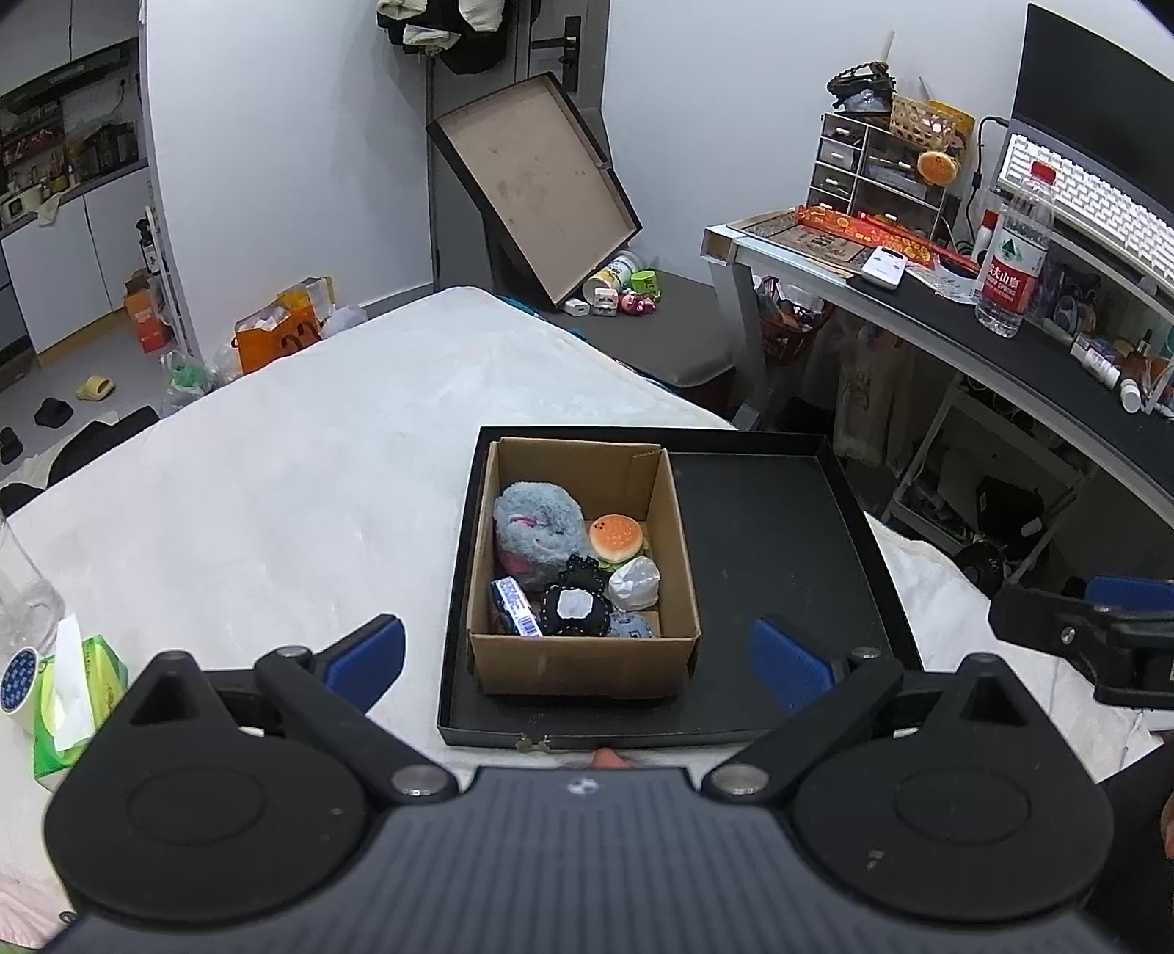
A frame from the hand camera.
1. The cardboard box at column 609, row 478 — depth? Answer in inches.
Its depth is about 19.7 inches.
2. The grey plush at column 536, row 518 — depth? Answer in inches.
Its depth is about 17.4 inches.
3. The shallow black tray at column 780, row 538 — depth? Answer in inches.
Its depth is about 21.2 inches.
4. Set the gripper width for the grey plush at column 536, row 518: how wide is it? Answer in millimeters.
Looks like 78 millimeters.
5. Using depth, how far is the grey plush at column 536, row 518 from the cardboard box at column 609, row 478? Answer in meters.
~0.092 meters
